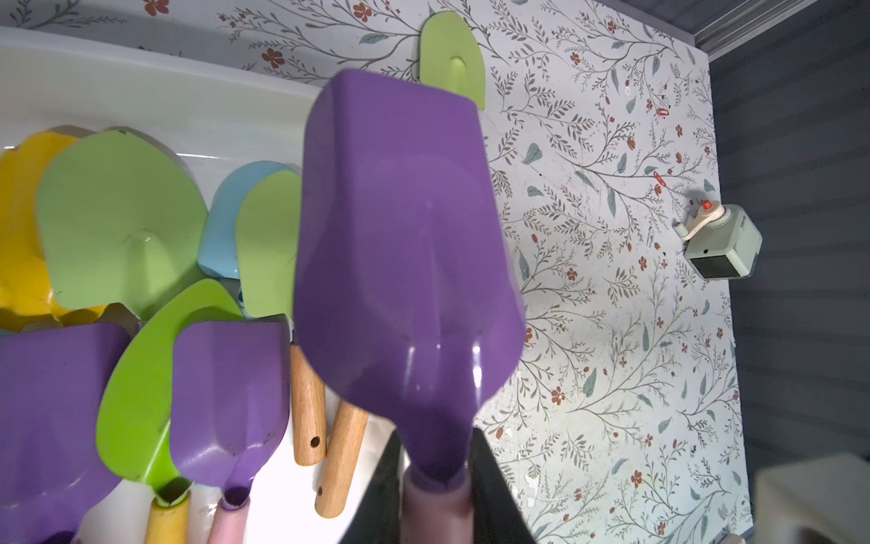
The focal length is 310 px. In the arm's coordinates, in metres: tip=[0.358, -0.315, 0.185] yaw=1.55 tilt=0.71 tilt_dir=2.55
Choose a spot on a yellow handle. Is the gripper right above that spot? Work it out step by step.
Yellow handle: at (167, 520)
Where the gripper would land: (347, 361)
Offset right in the picture ≈ -0.097 m
Offset up in the picture ≈ -0.063 m
Picture right, in the arm's axes = (cos(yaw), sin(yaw)) = (cos(1.55), sin(1.55)) = (0.021, 1.000)
Picture up, in the arm's axes = (-sin(yaw), cos(yaw)) = (-1.000, 0.021)
Move = offset right × picture right + offset up × picture up = -0.097 × (0.021, 1.000) + (-0.063) × (-1.000, 0.021) = (0.061, -0.098) m
New position = tip + move = (0.358, -0.315) + (0.061, -0.098) = (0.419, -0.413) m
Length of the move = √(0.061² + (-0.098)²) = 0.115 m
Lined up (within 0.02 m)? 0.115 ≥ 0.02, so no
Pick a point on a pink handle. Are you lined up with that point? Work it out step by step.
Pink handle: at (436, 514)
Where the gripper would land: (347, 361)
Offset right in the picture ≈ -0.011 m, after correcting for the viewing angle (in raw pixels, the point is right of the landing spot)
Offset up in the picture ≈ -0.004 m
Picture right, in the arm's axes = (cos(yaw), sin(yaw)) = (cos(1.55), sin(1.55)) = (0.021, 1.000)
Picture up, in the arm's axes = (-sin(yaw), cos(yaw)) = (-1.000, 0.021)
Move = offset right × picture right + offset up × picture up = -0.011 × (0.021, 1.000) + (-0.004) × (-1.000, 0.021) = (0.004, -0.011) m
New position = tip + move = (0.358, -0.315) + (0.004, -0.011) = (0.362, -0.326) m
Length of the move = √(0.004² + (-0.011)²) = 0.012 m
Lined up (within 0.02 m)? 0.012 < 0.02, so yes
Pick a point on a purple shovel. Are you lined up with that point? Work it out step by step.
Purple shovel: at (231, 357)
Where the gripper would land: (347, 361)
Offset right in the picture ≈ -0.073 m
Offset up in the picture ≈ 0.012 m
Picture right, in the arm's axes = (cos(yaw), sin(yaw)) = (cos(1.55), sin(1.55)) = (0.021, 1.000)
Picture up, in the arm's axes = (-sin(yaw), cos(yaw)) = (-1.000, 0.021)
Move = offset right × picture right + offset up × picture up = -0.073 × (0.021, 1.000) + 0.012 × (-1.000, 0.021) = (-0.014, -0.073) m
New position = tip + move = (0.358, -0.315) + (-0.014, -0.073) = (0.344, -0.388) m
Length of the move = √((-0.014)² + (-0.073)²) = 0.074 m
Lined up (within 0.02 m)? 0.074 ≥ 0.02, so no
